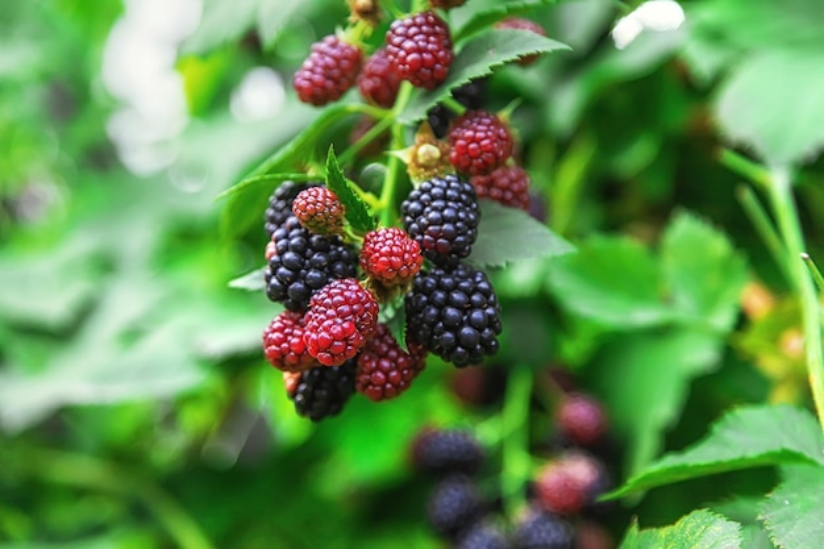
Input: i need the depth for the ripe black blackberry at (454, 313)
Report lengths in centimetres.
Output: ~29.4 cm
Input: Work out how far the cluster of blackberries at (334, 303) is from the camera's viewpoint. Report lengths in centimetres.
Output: ~28.5 cm
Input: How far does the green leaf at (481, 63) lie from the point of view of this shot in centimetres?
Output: ~30.9 cm
